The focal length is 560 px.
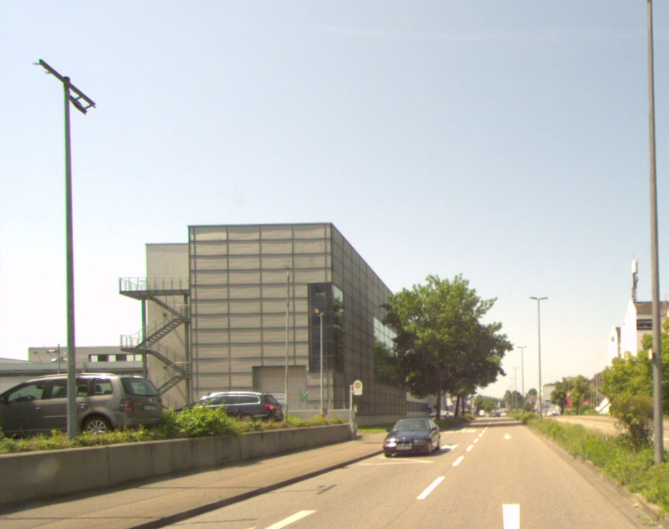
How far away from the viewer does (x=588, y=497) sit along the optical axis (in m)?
8.50

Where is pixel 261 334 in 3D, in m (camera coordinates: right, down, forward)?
(-5.07, 5.37, 45.23)

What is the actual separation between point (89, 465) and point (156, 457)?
2064mm

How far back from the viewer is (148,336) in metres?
50.1

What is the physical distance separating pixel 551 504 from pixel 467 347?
48.6 metres

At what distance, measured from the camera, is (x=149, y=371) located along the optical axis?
51.5 metres

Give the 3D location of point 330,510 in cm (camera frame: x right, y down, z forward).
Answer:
(-14, 419, 946)

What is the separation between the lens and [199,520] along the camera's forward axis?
950 centimetres

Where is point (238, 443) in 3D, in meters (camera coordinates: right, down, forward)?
(-2.80, 5.31, 17.43)

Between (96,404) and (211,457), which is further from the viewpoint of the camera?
(211,457)

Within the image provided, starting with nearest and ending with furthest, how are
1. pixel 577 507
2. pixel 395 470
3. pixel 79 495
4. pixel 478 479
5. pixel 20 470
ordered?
1. pixel 577 507
2. pixel 20 470
3. pixel 79 495
4. pixel 478 479
5. pixel 395 470

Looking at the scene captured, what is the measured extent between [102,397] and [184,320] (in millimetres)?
33593

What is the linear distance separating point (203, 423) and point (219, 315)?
30.2m

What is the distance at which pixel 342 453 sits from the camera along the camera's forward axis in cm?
2128

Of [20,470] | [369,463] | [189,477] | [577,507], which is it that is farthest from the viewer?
[369,463]

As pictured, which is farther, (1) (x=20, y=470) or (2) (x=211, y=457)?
(2) (x=211, y=457)

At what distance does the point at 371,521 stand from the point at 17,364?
2312 inches

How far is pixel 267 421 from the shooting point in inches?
892

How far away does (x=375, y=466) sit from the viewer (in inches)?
663

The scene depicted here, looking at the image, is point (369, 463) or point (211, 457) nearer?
point (211, 457)

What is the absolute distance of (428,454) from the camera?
18.5m

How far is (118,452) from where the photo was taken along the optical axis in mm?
12739

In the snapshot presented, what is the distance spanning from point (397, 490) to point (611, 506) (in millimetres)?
4973
